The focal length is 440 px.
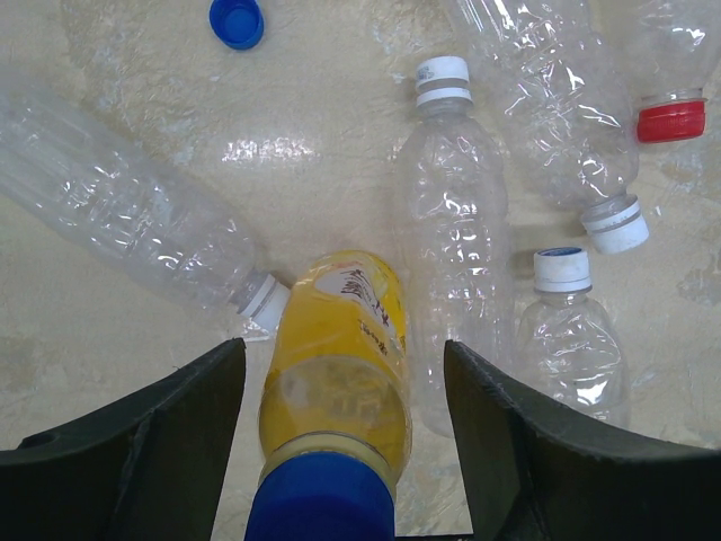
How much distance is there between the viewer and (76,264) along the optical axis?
0.29m

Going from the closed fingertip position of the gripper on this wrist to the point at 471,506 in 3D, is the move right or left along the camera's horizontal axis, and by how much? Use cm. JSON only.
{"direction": "right", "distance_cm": 3.5}

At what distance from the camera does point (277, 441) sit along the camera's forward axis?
0.338 feet

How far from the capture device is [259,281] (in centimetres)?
27.3

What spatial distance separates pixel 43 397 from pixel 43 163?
0.18 metres

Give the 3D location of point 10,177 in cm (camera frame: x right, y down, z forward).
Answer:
(-18.8, -5.1, 22.9)

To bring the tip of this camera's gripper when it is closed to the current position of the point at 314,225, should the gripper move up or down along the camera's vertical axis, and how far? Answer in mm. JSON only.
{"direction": "up", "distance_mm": 56}

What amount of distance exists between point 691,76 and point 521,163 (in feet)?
0.32

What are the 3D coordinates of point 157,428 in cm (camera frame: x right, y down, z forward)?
(-4.0, 3.0, 8.4)

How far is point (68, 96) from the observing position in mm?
276

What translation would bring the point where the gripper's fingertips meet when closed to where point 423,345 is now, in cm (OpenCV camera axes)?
(4.3, 2.0, 12.8)

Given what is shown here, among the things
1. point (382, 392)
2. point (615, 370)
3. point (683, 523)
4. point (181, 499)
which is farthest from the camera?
point (615, 370)

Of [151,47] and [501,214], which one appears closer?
[501,214]

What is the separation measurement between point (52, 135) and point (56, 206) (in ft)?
0.14

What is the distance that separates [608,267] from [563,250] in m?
0.06

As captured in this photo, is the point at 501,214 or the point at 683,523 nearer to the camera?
the point at 683,523

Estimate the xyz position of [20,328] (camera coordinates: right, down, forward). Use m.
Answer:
(-0.242, 0.038, 0.302)

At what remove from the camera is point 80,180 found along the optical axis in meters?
0.23

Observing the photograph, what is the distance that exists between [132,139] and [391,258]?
0.18 metres

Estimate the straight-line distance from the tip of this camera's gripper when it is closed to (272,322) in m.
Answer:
0.13

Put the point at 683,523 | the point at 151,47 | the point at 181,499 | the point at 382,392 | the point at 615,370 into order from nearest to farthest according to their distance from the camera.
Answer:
the point at 683,523 < the point at 181,499 < the point at 382,392 < the point at 615,370 < the point at 151,47

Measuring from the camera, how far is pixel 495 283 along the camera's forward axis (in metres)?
0.26

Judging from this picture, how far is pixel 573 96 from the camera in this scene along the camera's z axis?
0.746 ft

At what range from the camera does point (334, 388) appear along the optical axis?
11.5cm

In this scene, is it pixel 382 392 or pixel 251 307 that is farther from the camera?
pixel 251 307

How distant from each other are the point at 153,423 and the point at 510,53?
23.5 cm

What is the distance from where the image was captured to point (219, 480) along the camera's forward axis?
0.391ft
